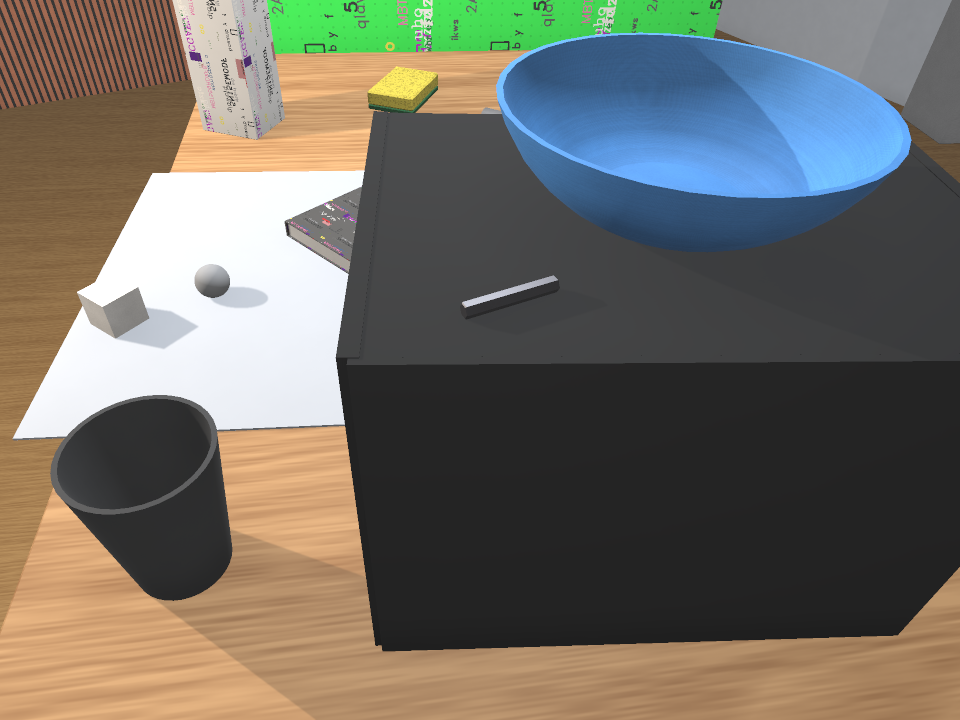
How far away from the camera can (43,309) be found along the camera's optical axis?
2.013 metres

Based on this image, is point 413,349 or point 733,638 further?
point 733,638

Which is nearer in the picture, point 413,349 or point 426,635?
point 413,349

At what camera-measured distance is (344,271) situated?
26.17 inches

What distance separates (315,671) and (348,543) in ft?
0.269

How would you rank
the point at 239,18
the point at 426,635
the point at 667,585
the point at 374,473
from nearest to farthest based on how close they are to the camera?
the point at 374,473 → the point at 667,585 → the point at 426,635 → the point at 239,18

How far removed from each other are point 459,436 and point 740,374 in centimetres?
10.9

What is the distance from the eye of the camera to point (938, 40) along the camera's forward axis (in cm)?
302.1

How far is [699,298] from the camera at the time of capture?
285mm

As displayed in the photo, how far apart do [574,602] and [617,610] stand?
0.087 feet

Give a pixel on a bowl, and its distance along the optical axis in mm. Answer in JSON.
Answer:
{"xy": [697, 137], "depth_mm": 371}

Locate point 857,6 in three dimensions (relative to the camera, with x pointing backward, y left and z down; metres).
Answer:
(-3.404, -1.827, -1.711)

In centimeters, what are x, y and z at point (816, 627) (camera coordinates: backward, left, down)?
(-40.2, -19.2, 15.3)

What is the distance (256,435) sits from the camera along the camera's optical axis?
0.513m

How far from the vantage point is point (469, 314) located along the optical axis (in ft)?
0.875

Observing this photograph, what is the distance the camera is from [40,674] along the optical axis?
1.251 ft

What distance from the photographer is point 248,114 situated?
33.33 inches

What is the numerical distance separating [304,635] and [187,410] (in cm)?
14.5
